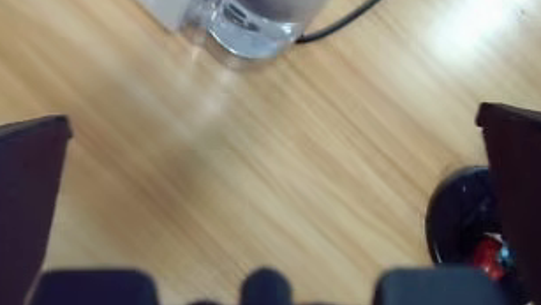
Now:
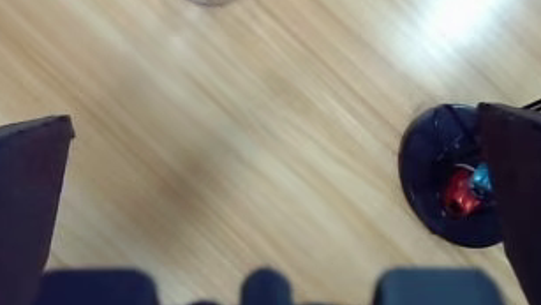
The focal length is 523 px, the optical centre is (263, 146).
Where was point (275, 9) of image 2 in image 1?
[308, 73]
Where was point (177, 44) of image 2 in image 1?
[214, 111]
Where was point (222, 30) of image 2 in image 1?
[256, 94]
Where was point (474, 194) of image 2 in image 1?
[501, 266]
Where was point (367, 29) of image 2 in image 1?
[397, 91]
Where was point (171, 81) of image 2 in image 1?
[208, 149]
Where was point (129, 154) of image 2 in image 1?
[168, 221]
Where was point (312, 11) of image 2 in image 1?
[344, 74]
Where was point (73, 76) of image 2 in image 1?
[116, 146]
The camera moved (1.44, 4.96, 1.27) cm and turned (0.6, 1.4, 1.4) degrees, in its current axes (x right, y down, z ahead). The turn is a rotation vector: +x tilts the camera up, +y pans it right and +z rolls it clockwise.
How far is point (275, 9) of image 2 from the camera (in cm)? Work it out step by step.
Match in image 1: (308, 73)
Lens distortion: small
Without the rotation = (308, 73) rotated by (-0.6, -1.4, -1.4) degrees = (293, 78)
Parallax in y = 78 − 9 = 69 px
Pixels from centre = 78 − 146 = -68 px
Depth = (focal length × move down − pixels from centre × move ahead) ÷ parallax = (523 × 4.96 − (-68) × 1.27) ÷ 69 = (2594.08 − (-86.36)) ÷ 69 = 2680.44 ÷ 69 = 38.8 cm
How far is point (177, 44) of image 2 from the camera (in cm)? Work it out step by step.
Match in image 1: (214, 111)
Lens distortion: small
Without the rotation = (214, 111) rotated by (-0.6, -1.4, -1.4) degrees = (200, 118)
Parallax in y = 118 − 44 = 74 px
Pixels from centre = 118 − 146 = -28 px
Depth = (focal length × move down − pixels from centre × move ahead) ÷ parallax = (523 × 4.96 − (-28) × 1.27) ÷ 74 = (2594.08 − (-35.56)) ÷ 74 = 2629.64 ÷ 74 = 35.5 cm
